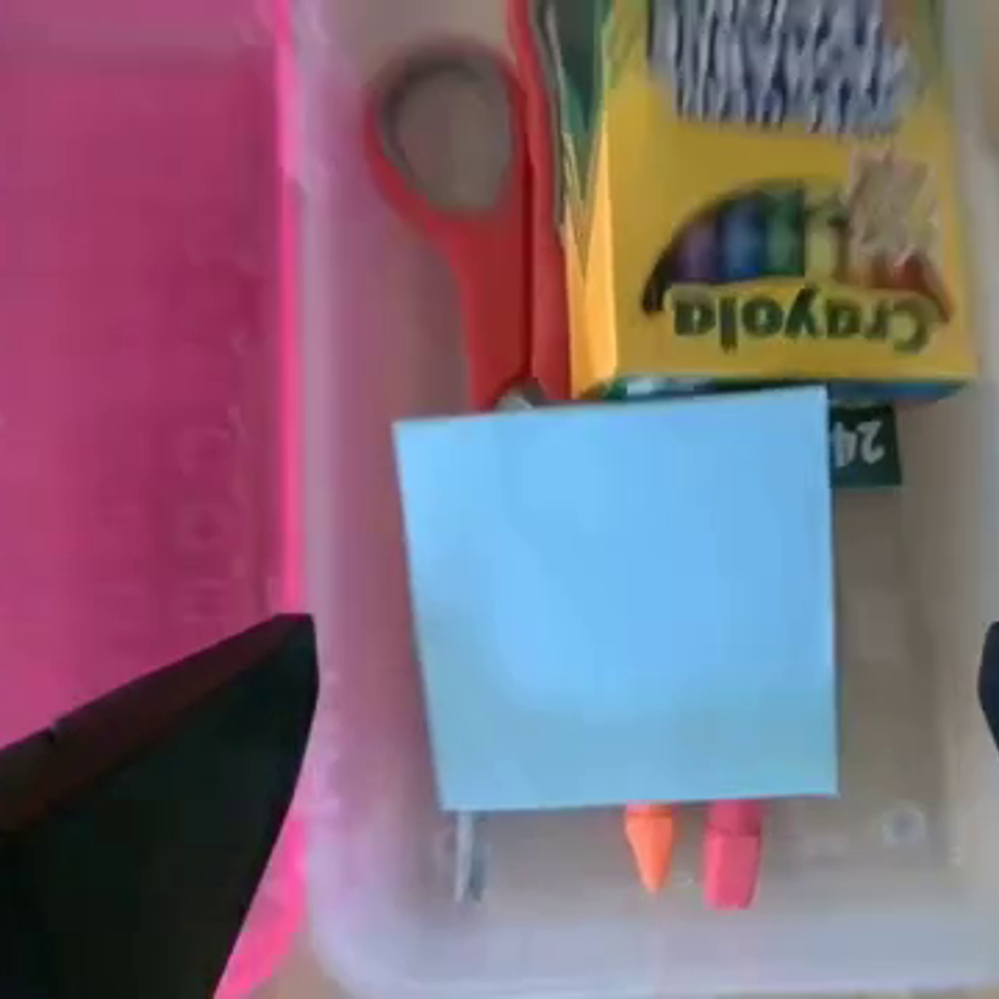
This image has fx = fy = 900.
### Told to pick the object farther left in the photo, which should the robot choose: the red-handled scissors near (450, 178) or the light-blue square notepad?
The red-handled scissors.

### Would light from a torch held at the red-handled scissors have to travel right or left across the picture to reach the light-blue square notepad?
Right.

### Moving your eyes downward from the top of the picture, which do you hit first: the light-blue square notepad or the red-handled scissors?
The red-handled scissors.

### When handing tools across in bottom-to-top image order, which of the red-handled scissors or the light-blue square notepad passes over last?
The red-handled scissors.

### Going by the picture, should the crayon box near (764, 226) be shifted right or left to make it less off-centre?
Left.

